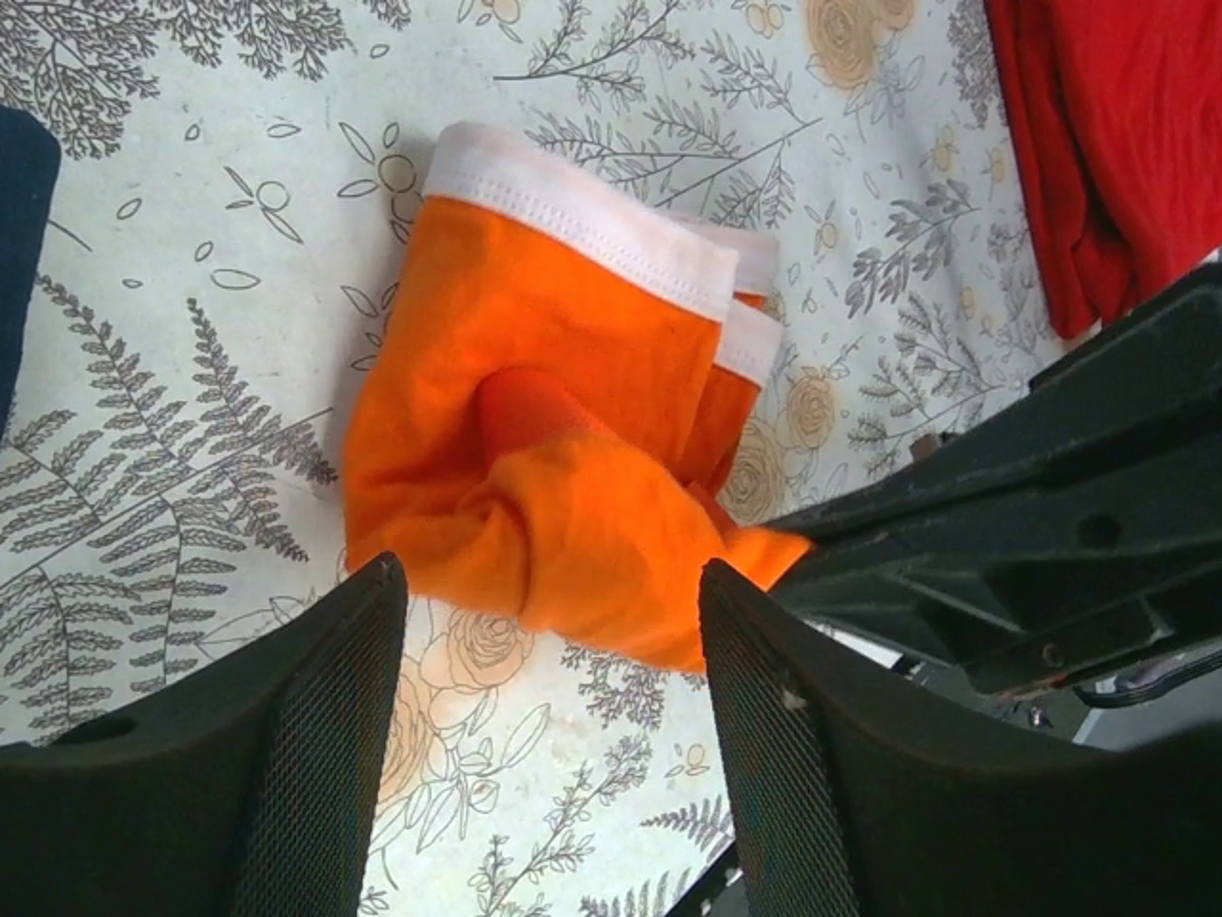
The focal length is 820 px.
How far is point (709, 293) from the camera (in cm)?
20.1
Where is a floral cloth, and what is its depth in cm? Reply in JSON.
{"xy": [797, 119], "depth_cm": 28.5}
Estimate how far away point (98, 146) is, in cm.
15.9
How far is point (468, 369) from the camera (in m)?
0.179
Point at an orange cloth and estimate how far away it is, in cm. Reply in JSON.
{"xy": [520, 469], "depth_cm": 15.6}
